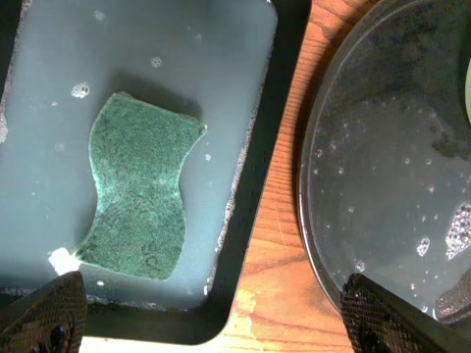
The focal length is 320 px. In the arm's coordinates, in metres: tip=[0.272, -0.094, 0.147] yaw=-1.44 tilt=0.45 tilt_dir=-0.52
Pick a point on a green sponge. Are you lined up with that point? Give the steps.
Green sponge: pixel (138, 186)
Going straight down, the gripper lands at: (160, 207)
Offset right in the picture ~ -0.014 m
Offset up in the picture ~ 0.016 m
Picture right, in the arm's axes = (cos(yaw), sin(yaw)) = (cos(-1.44), sin(-1.44)) = (0.130, -0.991)
Picture up, in the arm's axes = (-sin(yaw), cos(yaw)) = (0.991, 0.130)
Move = offset right * picture right + offset up * picture up = -0.014 * (0.130, -0.991) + 0.016 * (0.991, 0.130) = (0.014, 0.016) m
New position = tip + move = (0.272, -0.094) + (0.014, 0.016) = (0.286, -0.078) m
Distance to move = sqrt(0.014**2 + 0.016**2) = 0.021 m
Lined up (within 0.02 m)? 0.021 >= 0.02, so no
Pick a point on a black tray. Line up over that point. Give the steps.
Black tray: pixel (390, 196)
Going straight down, the gripper lands at: (160, 207)
Offset right in the picture ~ 0.211 m
Offset up in the picture ~ -0.003 m
Picture right, in the arm's axes = (cos(yaw), sin(yaw)) = (cos(-1.44), sin(-1.44)) = (0.130, -0.991)
Picture up, in the arm's axes = (-sin(yaw), cos(yaw)) = (0.991, 0.130)
Move = offset right * picture right + offset up * picture up = 0.211 * (0.130, -0.991) + (-0.003) * (0.991, 0.130) = (0.024, -0.209) m
New position = tip + move = (0.272, -0.094) + (0.024, -0.209) = (0.296, -0.303) m
Distance to move = sqrt(0.024**2 + (-0.209)**2) = 0.210 m
Lined up before moving (within 0.02 m)? 0.210 >= 0.02, so no
